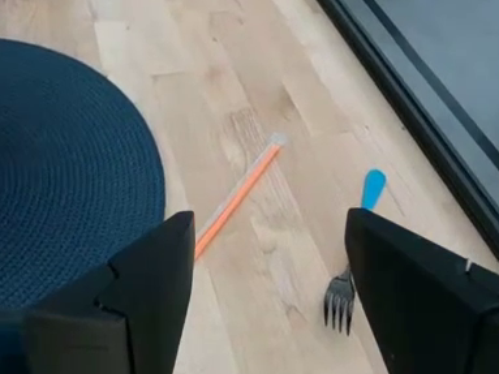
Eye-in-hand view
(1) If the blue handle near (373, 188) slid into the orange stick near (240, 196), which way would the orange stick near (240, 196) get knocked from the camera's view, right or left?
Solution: left
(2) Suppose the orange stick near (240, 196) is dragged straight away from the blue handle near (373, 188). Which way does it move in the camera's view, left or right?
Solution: left
